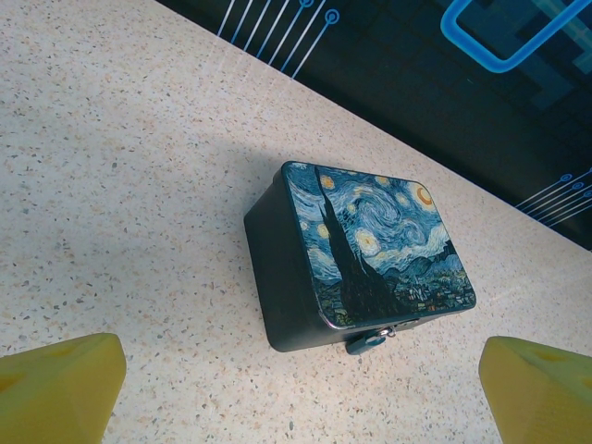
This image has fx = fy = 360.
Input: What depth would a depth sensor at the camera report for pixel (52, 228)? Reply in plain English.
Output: Maybe 23.4 cm.
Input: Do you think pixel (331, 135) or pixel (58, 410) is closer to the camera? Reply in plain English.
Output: Pixel (58, 410).
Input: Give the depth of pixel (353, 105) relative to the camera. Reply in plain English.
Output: Roughly 53.7 cm from the viewpoint.
